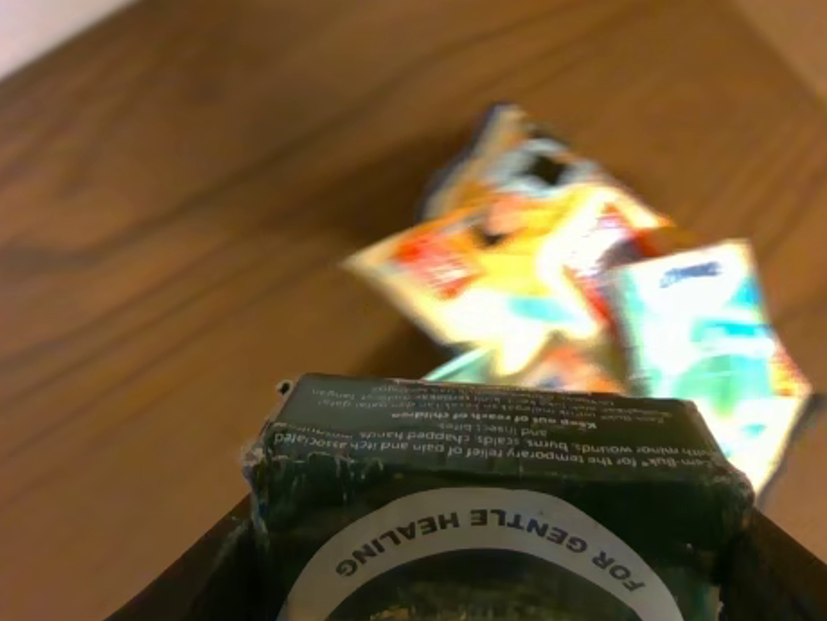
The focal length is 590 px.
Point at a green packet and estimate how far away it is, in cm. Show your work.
Location: (497, 515)
Edge pixels: (252, 509), (748, 509)
Size in the image = 748 - 252 = 496 px
True size ~ 6.1 cm
Depth = focal length * true size / size in the image = 590 * 6.1 / 496 = 7.3 cm
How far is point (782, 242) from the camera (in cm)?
32.0
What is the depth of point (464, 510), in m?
0.070
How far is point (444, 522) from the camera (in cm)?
7.0
